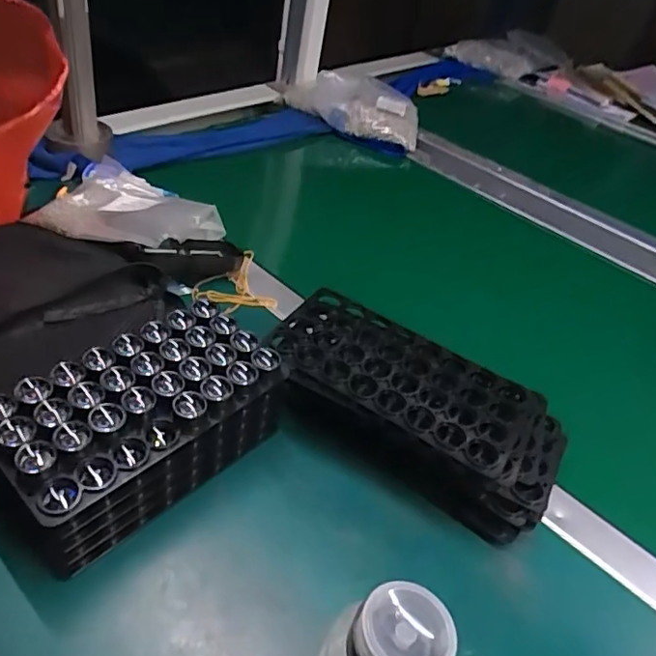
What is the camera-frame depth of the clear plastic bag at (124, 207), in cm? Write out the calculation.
Opposite edges: (28, 215), (225, 236)
Real size parallel to the image plane: about 22.3 cm
Apparent size = sqrt((225 - 28)^2 + (236 - 215)^2) = 198 px
Focal length: about 560 px
Depth = focal length * real size / apparent size = 560 * 22.3 / 198 = 63.1 cm
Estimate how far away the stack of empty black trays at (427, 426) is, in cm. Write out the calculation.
Opposite edges: (299, 305), (547, 505)
Real size parallel to the image plane: about 25.8 cm
Apparent size = sqrt((547 - 299)^2 + (505 - 305)^2) = 319 px
Depth = focal length * real size / apparent size = 560 * 25.8 / 319 = 45.3 cm
